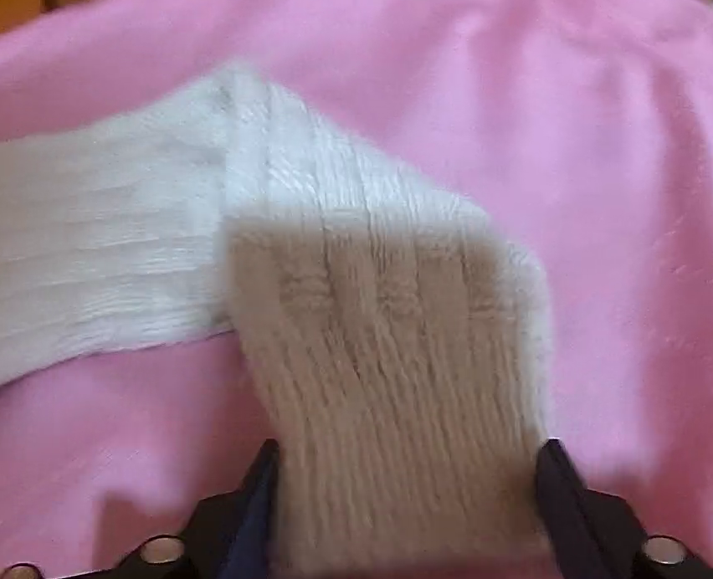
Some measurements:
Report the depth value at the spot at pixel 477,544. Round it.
11 cm

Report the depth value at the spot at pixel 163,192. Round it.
17 cm

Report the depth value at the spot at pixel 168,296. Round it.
15 cm

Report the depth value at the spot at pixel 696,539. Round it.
11 cm

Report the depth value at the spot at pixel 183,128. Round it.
18 cm

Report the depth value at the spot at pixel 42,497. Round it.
11 cm

